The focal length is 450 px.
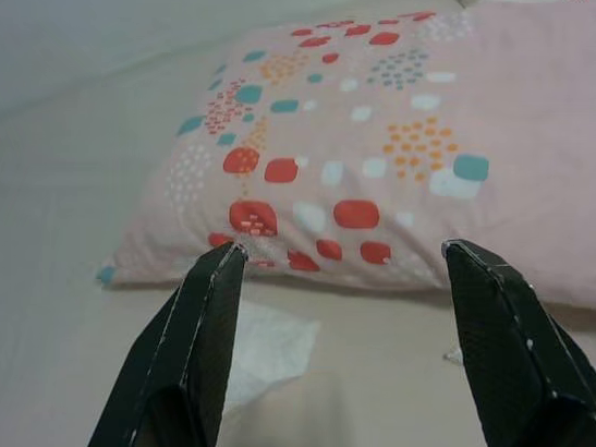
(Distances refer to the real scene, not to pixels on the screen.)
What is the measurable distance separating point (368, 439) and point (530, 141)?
0.261 m

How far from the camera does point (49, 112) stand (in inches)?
33.66

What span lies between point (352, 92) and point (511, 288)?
13.58 inches

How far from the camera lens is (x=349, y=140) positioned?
369 millimetres

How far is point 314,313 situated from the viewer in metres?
0.424

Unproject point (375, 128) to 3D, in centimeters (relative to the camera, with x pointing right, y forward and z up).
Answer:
(6.5, 36.6, 8.0)

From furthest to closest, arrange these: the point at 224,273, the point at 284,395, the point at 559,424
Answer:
the point at 284,395 > the point at 224,273 > the point at 559,424

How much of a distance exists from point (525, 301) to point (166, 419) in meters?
0.063

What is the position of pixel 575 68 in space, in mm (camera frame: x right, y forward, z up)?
(225, 345, 125)

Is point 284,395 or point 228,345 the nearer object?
point 228,345

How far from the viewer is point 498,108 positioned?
1.126 feet

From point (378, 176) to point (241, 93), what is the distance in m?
0.186

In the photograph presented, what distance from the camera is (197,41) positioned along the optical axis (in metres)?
0.851

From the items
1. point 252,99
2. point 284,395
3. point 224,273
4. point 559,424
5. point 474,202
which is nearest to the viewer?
point 559,424

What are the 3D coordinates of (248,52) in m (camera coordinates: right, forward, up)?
(-0.055, 0.501, 0.194)

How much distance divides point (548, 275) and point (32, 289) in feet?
1.904

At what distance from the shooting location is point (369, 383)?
376mm

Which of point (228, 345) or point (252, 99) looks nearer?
point (228, 345)

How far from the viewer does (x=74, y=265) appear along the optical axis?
57.7cm

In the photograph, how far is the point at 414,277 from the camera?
13.84 inches

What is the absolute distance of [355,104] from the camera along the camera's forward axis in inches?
15.34

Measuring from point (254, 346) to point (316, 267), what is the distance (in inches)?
3.91

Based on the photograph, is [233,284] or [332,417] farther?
[332,417]
